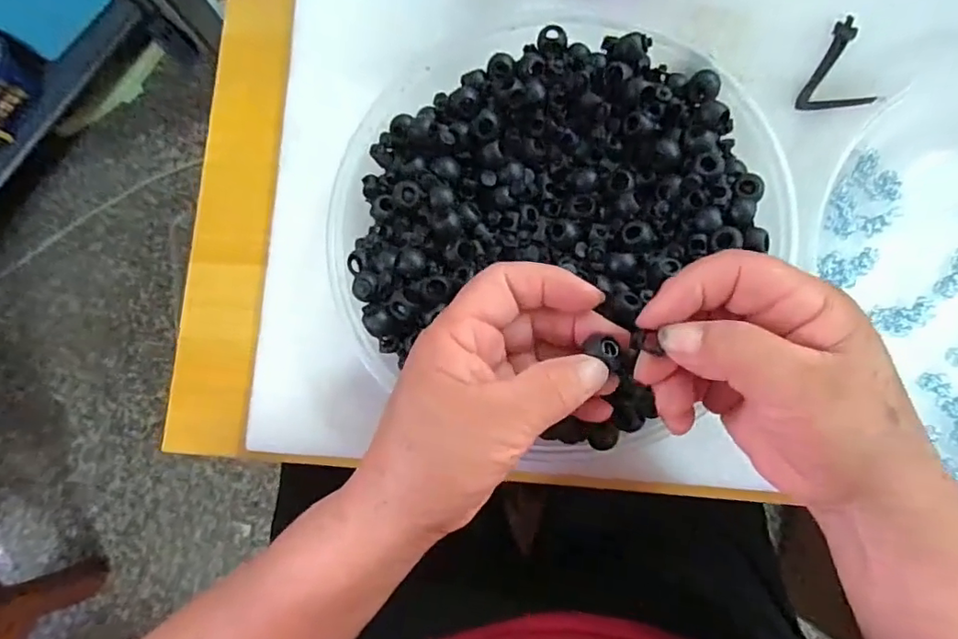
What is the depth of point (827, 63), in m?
0.313
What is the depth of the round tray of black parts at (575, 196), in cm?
30.0
